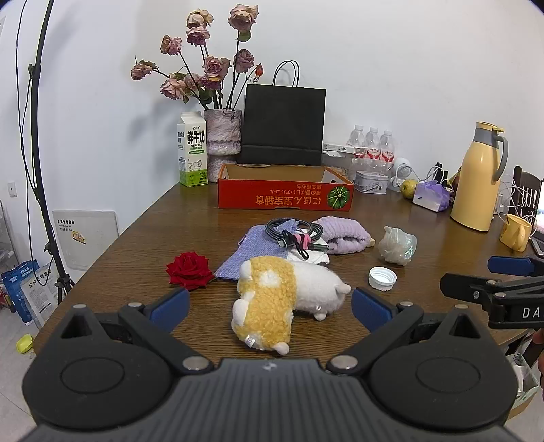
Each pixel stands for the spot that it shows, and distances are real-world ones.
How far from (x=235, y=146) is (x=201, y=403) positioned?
31.02 inches

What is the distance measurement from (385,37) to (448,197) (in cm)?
65.8

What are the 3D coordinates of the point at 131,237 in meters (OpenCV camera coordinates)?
(-0.264, 0.020, 0.430)

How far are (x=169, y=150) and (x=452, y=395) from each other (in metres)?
0.985

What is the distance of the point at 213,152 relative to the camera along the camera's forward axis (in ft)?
2.483

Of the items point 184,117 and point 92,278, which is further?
point 184,117

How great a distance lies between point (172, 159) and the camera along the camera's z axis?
882 mm

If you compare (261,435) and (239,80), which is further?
(239,80)

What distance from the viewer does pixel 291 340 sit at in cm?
24.3

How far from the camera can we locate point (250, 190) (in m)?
0.568

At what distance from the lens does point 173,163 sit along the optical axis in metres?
0.887

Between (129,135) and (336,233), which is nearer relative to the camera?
(336,233)

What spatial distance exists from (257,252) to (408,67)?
965mm

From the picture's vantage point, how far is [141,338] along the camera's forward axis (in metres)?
0.069

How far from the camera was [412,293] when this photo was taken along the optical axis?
316mm

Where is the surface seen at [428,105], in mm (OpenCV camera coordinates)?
(651, -502, 816)

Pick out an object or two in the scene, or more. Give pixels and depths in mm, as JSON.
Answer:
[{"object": "red box", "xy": [285, 193], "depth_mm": 581}]

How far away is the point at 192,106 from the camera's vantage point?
2.652 feet
